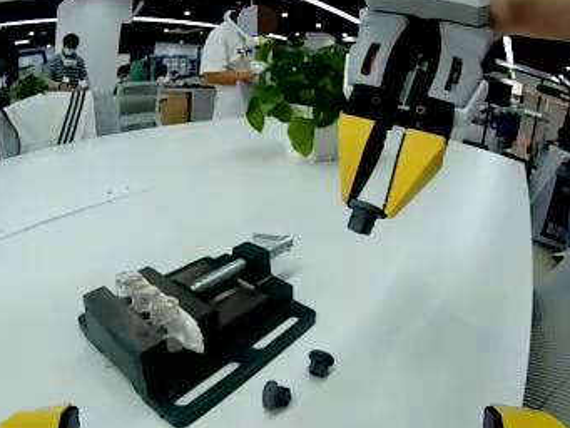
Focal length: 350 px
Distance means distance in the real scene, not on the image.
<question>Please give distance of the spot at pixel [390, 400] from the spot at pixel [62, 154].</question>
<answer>0.954 meters</answer>
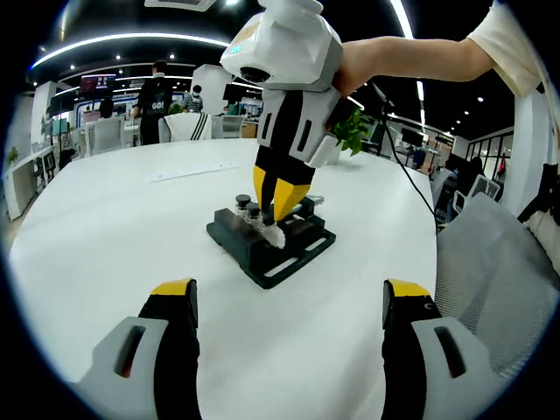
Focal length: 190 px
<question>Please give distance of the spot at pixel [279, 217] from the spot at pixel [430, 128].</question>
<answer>6.613 meters</answer>
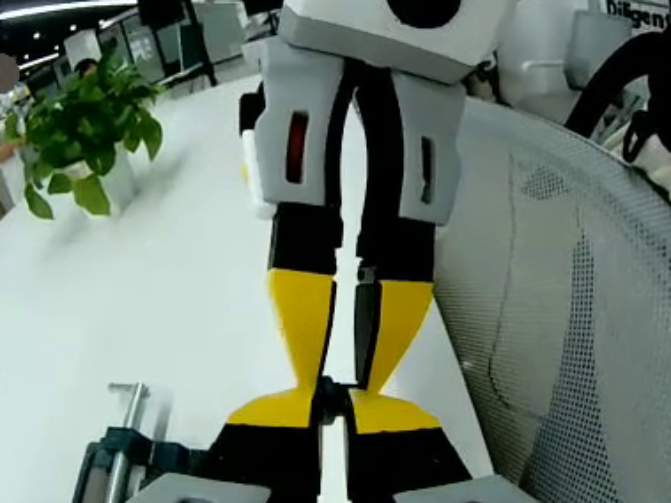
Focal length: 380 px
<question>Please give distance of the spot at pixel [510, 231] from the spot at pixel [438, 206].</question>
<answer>0.183 meters</answer>
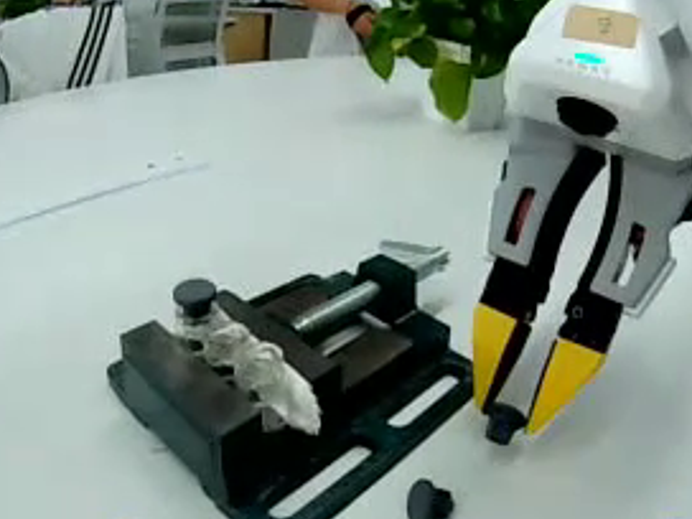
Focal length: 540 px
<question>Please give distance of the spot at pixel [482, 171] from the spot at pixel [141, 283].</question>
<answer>0.415 meters</answer>
